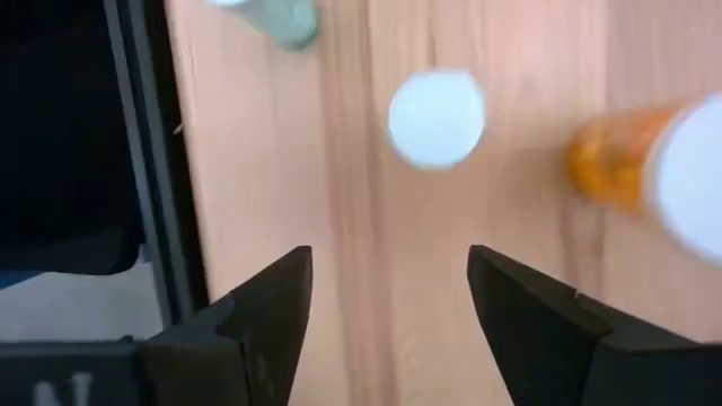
the white cap at (437, 111) vert. offset from the tool axis, wrist cam ... 4 centimetres up
